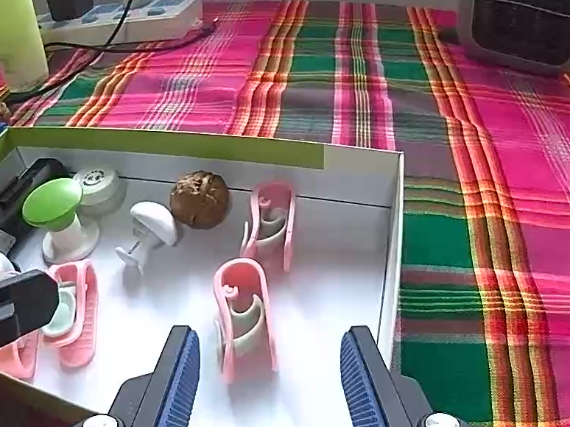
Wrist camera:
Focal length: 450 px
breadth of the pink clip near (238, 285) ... 1.9 cm
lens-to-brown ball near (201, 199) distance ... 21.0 cm
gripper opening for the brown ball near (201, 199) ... 2.8 cm
